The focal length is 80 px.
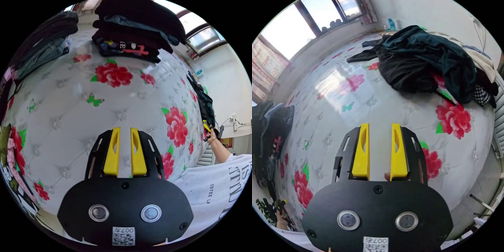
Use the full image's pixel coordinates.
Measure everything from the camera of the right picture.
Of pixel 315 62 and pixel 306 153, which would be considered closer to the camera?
pixel 306 153

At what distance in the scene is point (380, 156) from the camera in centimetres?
20.8

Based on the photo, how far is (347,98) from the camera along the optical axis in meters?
0.32

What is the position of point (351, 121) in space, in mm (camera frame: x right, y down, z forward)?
(-91, -17, 272)

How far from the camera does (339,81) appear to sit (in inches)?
15.90

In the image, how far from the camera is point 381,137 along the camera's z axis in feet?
0.75

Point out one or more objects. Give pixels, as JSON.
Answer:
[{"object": "like tag", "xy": [375, 247]}]

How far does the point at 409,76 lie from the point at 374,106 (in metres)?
0.15

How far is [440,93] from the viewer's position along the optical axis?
0.756 feet

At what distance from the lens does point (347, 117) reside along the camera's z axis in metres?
0.28

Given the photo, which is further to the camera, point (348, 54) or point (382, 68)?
point (348, 54)

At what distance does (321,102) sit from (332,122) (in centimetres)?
19.2

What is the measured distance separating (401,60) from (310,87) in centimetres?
76.2

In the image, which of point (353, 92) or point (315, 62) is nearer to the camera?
point (353, 92)

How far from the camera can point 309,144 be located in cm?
28.6

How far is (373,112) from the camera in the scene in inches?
10.49

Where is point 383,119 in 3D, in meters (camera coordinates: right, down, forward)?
(0.017, -0.020, 0.248)

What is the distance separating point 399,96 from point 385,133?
0.448 ft
